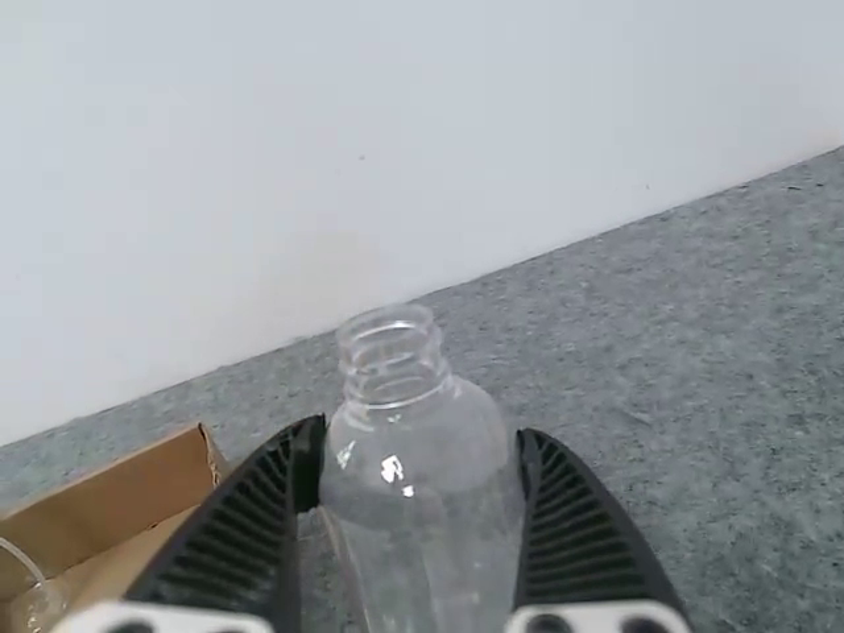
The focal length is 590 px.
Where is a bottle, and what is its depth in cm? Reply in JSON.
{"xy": [420, 487], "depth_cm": 11.1}
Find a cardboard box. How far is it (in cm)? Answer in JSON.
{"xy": [92, 534], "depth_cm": 34.5}
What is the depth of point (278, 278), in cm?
46.6
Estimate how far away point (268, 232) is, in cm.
44.7
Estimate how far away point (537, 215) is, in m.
0.498
